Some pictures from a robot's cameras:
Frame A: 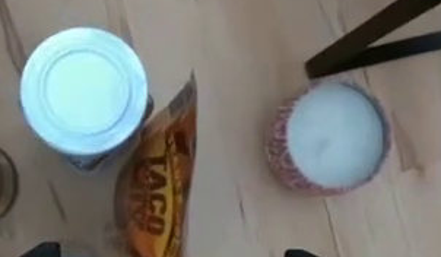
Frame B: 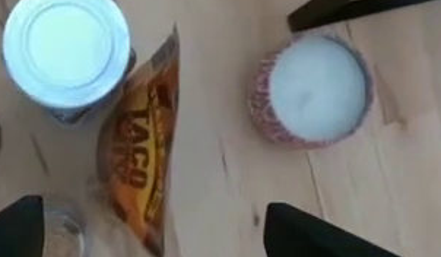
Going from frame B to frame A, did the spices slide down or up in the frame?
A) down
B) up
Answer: A
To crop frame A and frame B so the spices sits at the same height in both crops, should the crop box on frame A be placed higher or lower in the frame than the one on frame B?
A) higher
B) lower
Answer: B
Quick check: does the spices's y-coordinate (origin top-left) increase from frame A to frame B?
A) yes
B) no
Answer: B
